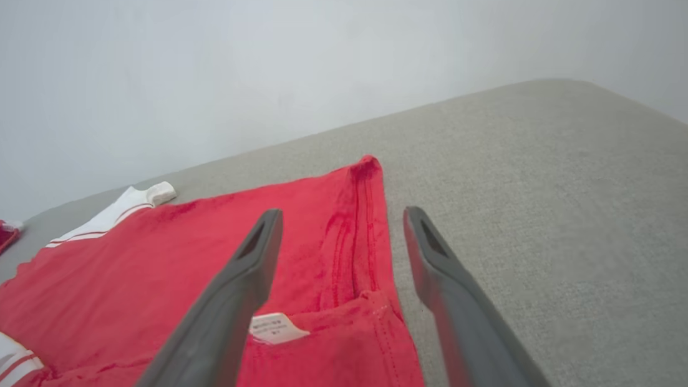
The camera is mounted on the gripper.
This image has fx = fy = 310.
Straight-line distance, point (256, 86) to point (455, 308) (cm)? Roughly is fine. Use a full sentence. From point (256, 86) to point (455, 308) it is 63 cm.
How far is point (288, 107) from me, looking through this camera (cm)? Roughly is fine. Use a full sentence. Point (288, 107) lies at roughly 63 cm from the camera.
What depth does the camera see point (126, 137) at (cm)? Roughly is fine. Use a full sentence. Relative to the camera, point (126, 137) sits at a depth of 69 cm.
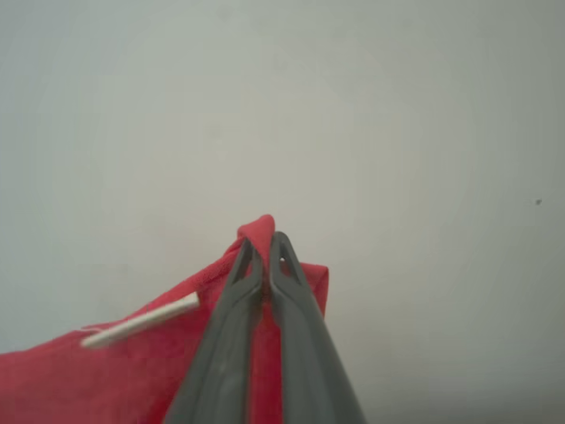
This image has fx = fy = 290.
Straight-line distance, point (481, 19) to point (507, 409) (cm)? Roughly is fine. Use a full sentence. From point (481, 19) to point (507, 409) it is 51 cm.
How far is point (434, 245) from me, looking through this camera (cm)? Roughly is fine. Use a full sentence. Point (434, 245) lies at roughly 35 cm from the camera.
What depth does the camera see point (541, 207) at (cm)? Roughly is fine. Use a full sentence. Relative to the camera, point (541, 207) sits at a depth of 31 cm.
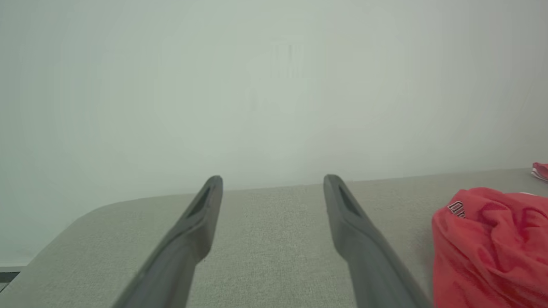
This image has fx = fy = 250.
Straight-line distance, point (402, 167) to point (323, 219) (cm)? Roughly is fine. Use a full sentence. From point (402, 167) to point (323, 219) it is 40 cm.
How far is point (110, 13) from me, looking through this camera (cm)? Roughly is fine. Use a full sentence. Point (110, 13) lies at roughly 50 cm from the camera.
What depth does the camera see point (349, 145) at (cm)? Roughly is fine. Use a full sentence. Relative to the camera, point (349, 145) sits at a depth of 62 cm.
